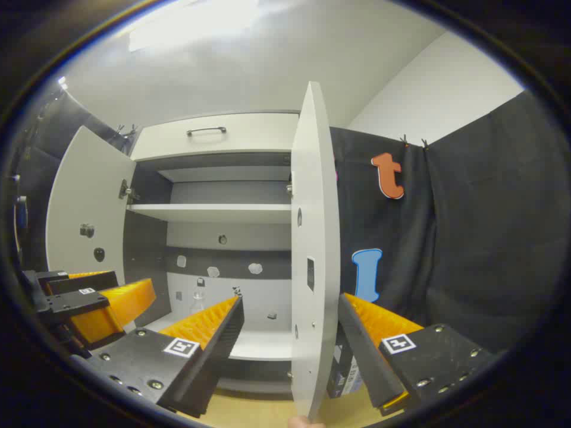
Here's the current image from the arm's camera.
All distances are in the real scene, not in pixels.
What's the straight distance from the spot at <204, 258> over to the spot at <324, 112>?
About 26.8 in
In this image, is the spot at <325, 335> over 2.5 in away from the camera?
Yep
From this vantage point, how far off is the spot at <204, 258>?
About 26.3 in
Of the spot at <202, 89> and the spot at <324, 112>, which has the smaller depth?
The spot at <324, 112>
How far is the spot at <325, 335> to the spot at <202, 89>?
About 72.3 in
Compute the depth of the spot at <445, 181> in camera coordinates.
About 27.5 in
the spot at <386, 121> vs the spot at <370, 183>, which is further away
The spot at <386, 121>
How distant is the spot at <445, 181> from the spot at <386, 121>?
About 32.8 in
